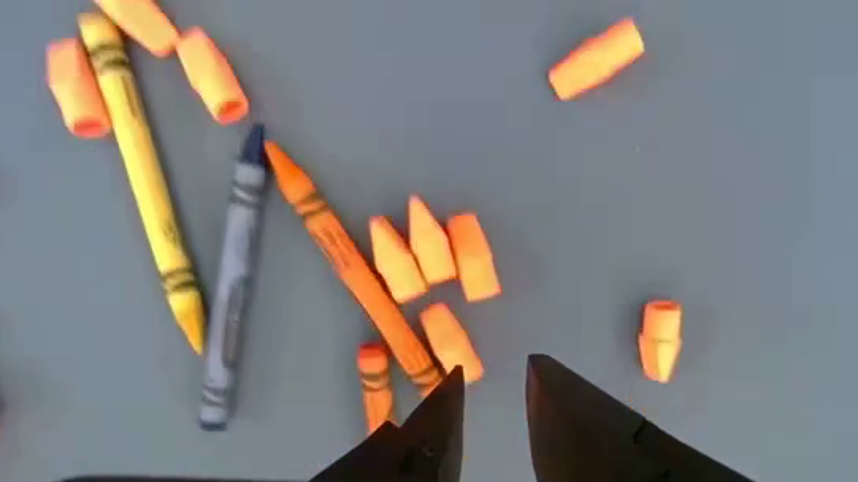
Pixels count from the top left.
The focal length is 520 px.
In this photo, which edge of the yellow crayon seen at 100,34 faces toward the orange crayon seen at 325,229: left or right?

right

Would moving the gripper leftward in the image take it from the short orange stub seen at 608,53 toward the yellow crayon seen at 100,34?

yes

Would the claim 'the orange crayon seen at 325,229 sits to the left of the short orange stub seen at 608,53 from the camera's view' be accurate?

yes

